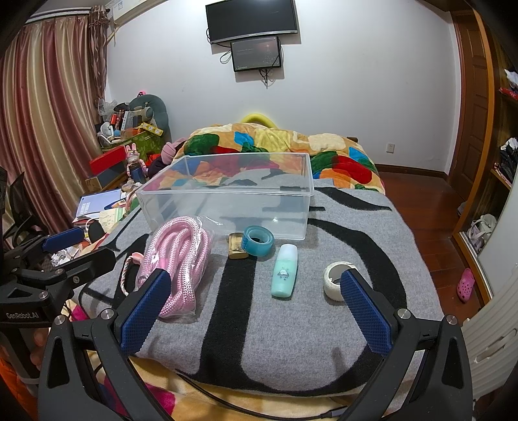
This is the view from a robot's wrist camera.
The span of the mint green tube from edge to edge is 2.4 cm.
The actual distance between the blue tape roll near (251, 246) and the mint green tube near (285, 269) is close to 5.1 cm.
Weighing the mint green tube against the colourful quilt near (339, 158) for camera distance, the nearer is the mint green tube.
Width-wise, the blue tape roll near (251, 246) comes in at 3.6 cm.
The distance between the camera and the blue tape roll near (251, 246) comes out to 23.5 cm.
